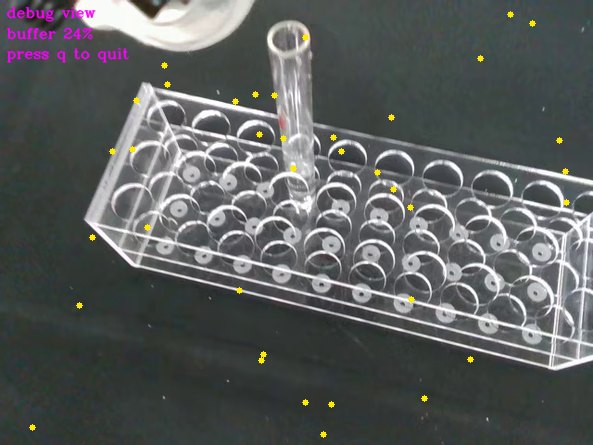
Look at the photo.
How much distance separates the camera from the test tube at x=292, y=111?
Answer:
Roughly 9.4 inches.
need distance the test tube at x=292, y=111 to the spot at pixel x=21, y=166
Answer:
Roughly 8.3 inches.
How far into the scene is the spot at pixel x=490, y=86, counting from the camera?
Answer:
Roughly 14.9 inches.
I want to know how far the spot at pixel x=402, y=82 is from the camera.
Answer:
Roughly 15.0 inches.
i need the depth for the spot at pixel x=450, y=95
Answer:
Roughly 14.9 inches.
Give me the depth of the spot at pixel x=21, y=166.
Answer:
Roughly 14.2 inches.
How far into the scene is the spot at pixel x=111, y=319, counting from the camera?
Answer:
Roughly 12.7 inches.
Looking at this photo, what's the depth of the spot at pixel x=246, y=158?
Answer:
Roughly 13.7 inches.
